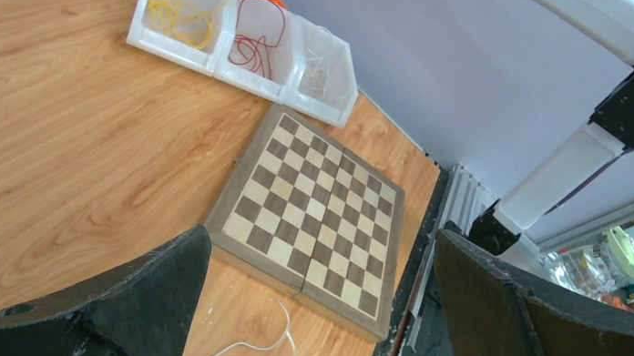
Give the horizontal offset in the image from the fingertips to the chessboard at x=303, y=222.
Maybe 1.0 in to the left.
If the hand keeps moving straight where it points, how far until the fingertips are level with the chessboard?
9.0 in from the fingertips.
